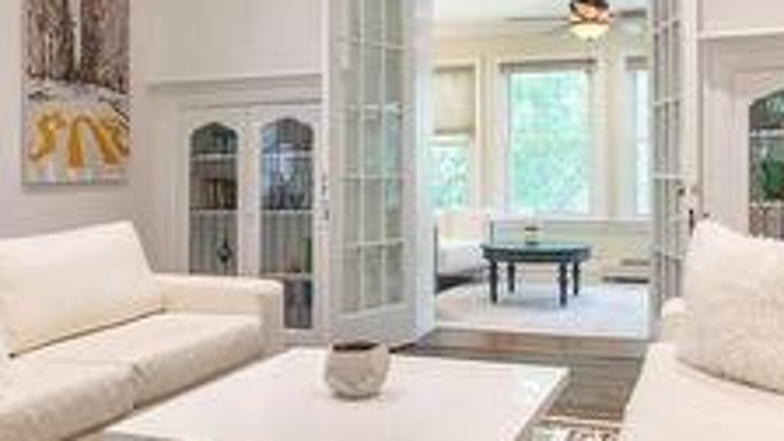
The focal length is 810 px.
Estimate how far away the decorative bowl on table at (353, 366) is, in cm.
249.2
